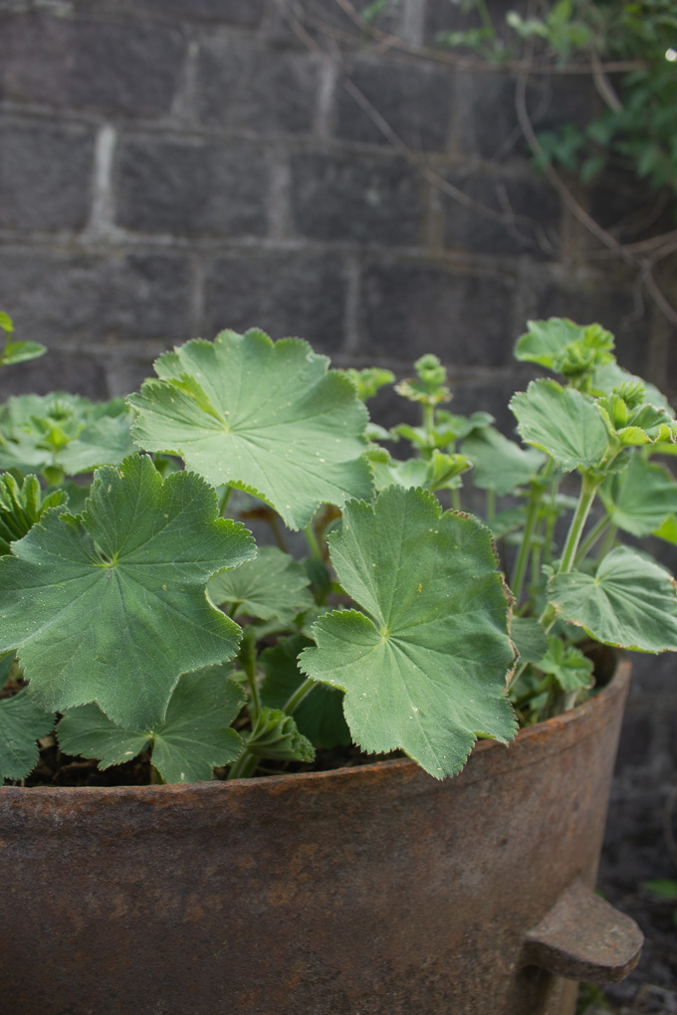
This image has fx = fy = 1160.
Q1. What width must the gripper clear to close on the pot handle?
a) 1.9 inches
b) 0.7 inches
c) 0.4 inches
d) 1.1 inches
A1. a) 1.9 inches

Q2. What width must the gripper clear to close on the green leaf at [416, 631]?
a) 1.5 inches
b) 0.7 inches
c) 3.1 inches
A2. c) 3.1 inches

Q3. Where along the depth axis is the green leaf at [416, 631], counting from the camera?
a) 17.9 inches
b) 67.5 inches
c) 34.7 inches
A3. a) 17.9 inches

